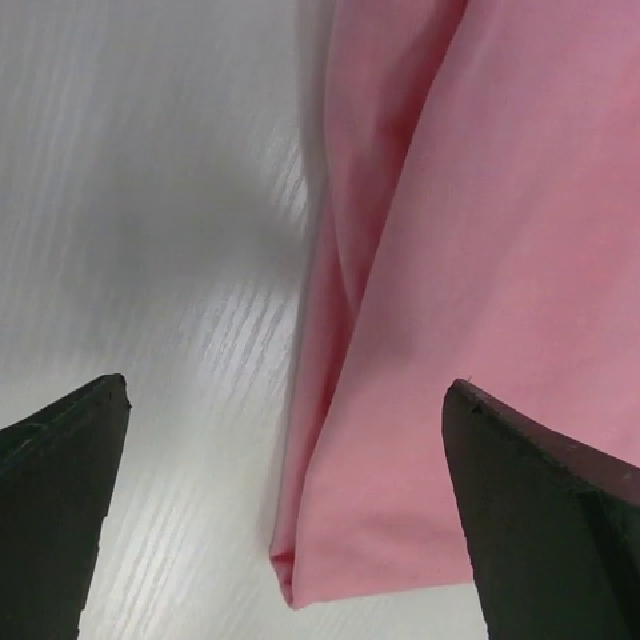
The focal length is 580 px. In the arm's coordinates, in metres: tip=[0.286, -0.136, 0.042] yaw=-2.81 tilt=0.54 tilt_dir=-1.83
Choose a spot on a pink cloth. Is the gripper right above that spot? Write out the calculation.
Pink cloth: at (578, 240)
Spot straight below the gripper: (248, 346)
Gap right in the image ~ 0.106 m
Gap up in the image ~ 0.027 m
Image right, in the arm's axes = (cos(yaw), sin(yaw)) = (cos(-2.81), sin(-2.81)) = (-0.946, -0.326)
Image up, in the arm's axes = (-sin(yaw), cos(yaw)) = (0.326, -0.946)
Move = gap right * image right + gap up * image up = 0.106 * (-0.946, -0.326) + 0.027 * (0.326, -0.946) = (-0.091, -0.060) m
Goal = tip + move = (0.286, -0.136) + (-0.091, -0.060) = (0.195, -0.196) m
Length of the move = sqrt((-0.091)**2 + (-0.060)**2) = 0.109 m
Lined up (within 0.02 m)? 0.109 >= 0.02, so no
